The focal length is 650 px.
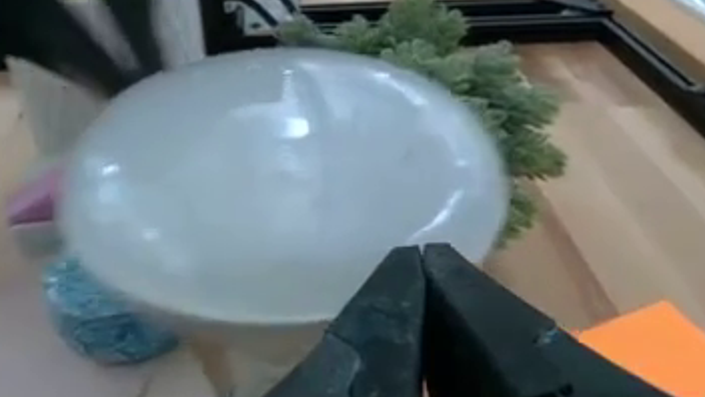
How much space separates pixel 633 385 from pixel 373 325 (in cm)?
2.8

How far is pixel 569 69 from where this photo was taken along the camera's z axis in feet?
1.790

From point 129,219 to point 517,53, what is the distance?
19.67 inches

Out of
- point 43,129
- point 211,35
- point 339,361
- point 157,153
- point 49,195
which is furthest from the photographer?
point 211,35

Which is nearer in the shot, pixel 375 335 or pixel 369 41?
pixel 375 335

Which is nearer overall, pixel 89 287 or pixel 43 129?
pixel 89 287

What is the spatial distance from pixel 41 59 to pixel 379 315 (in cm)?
15.7

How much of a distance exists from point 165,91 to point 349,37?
136 mm

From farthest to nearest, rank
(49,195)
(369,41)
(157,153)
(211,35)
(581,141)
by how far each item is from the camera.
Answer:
(211,35)
(581,141)
(49,195)
(369,41)
(157,153)

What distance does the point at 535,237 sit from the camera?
1.215ft

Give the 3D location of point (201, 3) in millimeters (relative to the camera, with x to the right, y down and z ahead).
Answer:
(-123, -159, 523)

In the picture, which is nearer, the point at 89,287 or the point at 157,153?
the point at 157,153

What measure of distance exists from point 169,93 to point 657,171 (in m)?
0.366

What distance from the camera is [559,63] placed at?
0.553 m

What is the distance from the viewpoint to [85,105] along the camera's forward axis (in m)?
0.382

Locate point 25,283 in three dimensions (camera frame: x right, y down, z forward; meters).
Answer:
(-0.169, 0.044, 0.338)

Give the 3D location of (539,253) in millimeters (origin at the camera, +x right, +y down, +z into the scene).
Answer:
(103, 30, 359)

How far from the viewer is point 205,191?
0.134 m

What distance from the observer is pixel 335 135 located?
14.5cm

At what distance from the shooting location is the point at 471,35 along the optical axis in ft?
1.884

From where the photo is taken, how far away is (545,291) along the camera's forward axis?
1.104 feet

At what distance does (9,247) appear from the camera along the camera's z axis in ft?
1.184

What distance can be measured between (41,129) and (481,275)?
375mm
